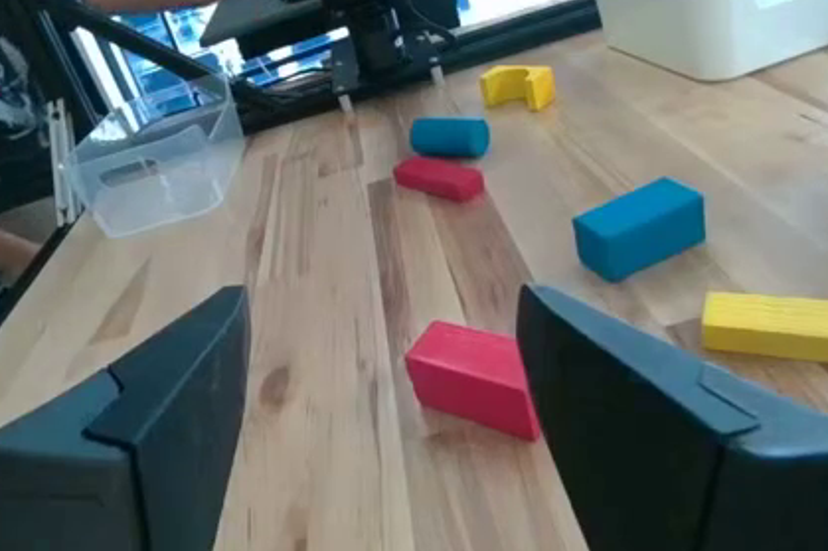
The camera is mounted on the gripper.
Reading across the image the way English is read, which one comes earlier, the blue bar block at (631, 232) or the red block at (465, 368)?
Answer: the red block
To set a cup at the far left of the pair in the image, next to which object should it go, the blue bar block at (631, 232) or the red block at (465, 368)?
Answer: the red block
